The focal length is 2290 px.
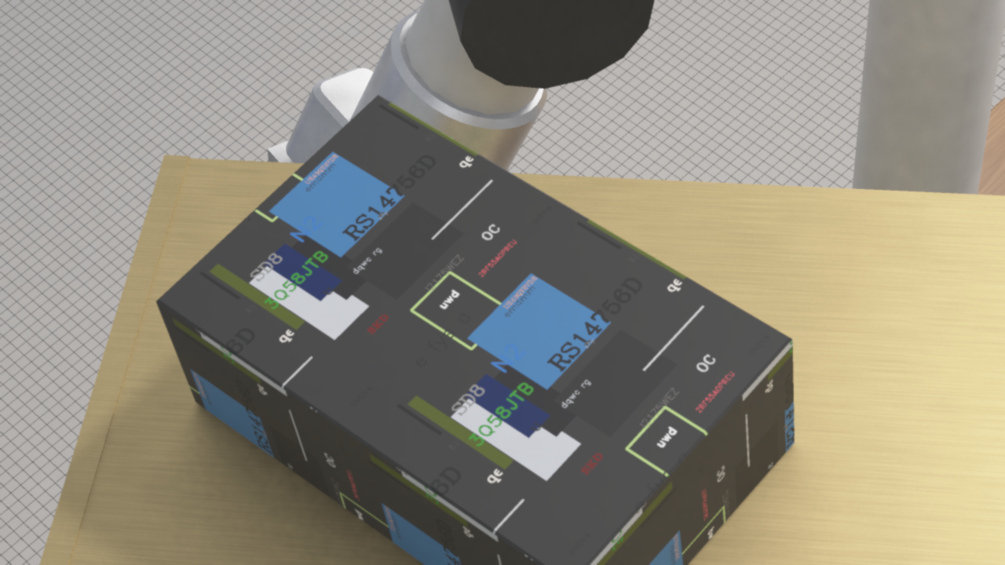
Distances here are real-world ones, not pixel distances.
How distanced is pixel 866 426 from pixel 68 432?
188.7 cm

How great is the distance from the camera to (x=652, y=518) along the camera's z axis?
62.7 centimetres

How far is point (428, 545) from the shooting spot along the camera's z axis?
2.171 ft

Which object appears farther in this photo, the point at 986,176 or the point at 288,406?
the point at 986,176

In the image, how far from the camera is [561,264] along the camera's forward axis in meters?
0.668

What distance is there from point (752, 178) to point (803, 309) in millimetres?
1882

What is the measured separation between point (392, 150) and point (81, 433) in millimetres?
133

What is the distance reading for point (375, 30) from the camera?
109.76 inches

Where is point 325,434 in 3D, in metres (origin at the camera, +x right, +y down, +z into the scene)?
(-0.051, 0.044, 0.656)

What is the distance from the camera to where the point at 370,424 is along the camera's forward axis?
0.642 meters

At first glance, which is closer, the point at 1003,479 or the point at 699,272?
the point at 1003,479

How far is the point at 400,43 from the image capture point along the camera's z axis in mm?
986

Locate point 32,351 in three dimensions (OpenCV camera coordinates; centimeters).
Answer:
(-52.4, 7.7, 255.3)

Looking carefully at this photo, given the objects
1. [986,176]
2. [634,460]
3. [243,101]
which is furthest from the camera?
[243,101]

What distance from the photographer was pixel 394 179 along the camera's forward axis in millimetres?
694

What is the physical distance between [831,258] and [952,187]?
0.385 m

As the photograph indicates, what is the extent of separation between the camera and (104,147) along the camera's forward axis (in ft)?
8.935
